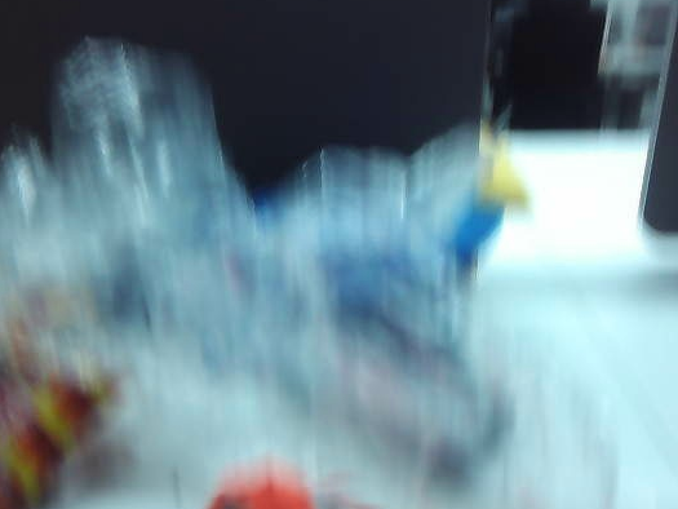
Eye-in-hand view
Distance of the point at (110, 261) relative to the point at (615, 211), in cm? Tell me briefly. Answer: About 87.4 centimeters, straight-line.
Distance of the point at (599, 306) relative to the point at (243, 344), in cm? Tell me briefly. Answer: About 44.6 centimeters, straight-line.
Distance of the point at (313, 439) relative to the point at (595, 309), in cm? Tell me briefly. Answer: About 38.7 centimeters, straight-line.
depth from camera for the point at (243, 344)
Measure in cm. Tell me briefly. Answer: Depth: 42.6 centimeters.
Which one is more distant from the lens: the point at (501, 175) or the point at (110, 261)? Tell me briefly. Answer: The point at (501, 175).
